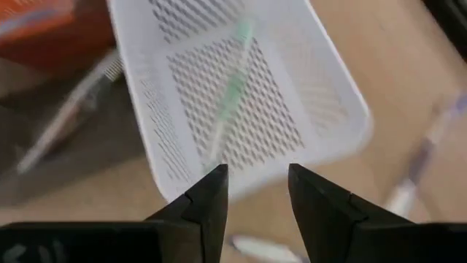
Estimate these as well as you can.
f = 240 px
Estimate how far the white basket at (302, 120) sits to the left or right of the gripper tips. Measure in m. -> About 0.057m to the right.
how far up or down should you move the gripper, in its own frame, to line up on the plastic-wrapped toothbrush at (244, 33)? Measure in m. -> Move the gripper 0.067m up.
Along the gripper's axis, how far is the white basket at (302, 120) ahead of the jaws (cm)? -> About 12.9cm.
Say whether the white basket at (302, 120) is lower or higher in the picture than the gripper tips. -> The white basket at (302, 120) is higher in the picture.
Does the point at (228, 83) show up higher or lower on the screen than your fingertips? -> In the picture, the point at (228, 83) appears higher than the fingertips.
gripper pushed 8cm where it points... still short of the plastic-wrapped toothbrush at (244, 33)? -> Yes.
